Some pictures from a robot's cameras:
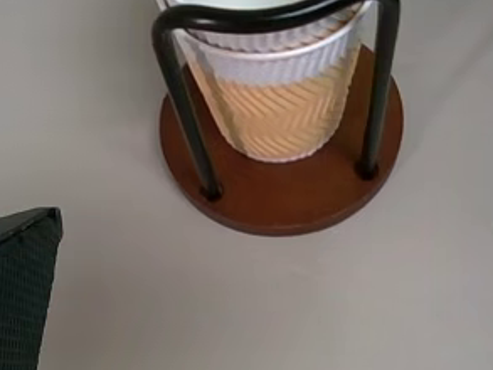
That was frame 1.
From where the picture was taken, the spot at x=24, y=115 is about 31 cm away.
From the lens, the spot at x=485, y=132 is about 29 cm away.
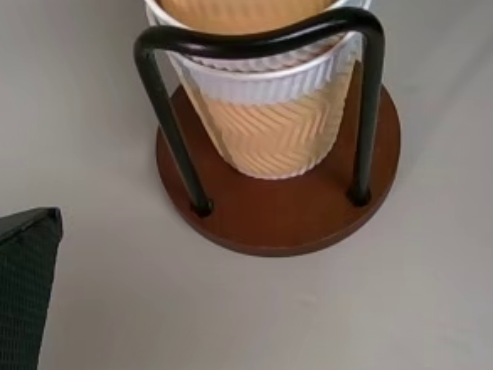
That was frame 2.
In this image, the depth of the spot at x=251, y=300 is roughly 26 cm.
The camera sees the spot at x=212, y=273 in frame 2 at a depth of 27 cm.
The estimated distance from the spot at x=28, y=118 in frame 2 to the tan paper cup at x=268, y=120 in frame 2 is 14 cm.
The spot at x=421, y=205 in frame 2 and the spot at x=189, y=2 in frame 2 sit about 14 cm from each other.
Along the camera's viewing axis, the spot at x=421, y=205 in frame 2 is 27 cm out.
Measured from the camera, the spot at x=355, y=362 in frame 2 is 25 cm away.
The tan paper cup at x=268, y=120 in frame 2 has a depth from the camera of 22 cm.
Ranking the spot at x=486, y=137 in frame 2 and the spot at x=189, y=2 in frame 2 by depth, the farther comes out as the spot at x=486, y=137 in frame 2.
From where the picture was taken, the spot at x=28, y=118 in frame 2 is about 31 cm away.
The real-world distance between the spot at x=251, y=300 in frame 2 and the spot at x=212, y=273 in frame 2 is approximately 2 cm.
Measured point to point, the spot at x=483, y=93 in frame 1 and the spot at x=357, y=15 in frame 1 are 12 cm apart.
